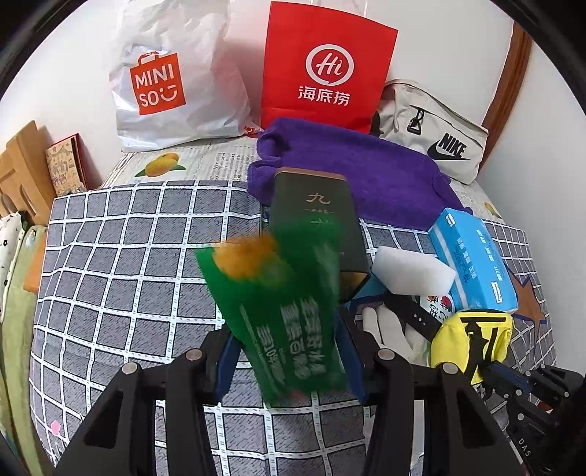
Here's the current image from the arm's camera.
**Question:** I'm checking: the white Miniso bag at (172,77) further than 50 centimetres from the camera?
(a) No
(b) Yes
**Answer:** a

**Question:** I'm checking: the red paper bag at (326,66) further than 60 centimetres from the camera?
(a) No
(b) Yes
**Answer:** a

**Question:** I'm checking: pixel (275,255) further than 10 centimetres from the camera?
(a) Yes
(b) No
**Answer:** b

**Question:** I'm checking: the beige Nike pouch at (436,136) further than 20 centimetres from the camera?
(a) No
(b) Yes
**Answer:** b

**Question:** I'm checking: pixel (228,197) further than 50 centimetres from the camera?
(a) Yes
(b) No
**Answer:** b

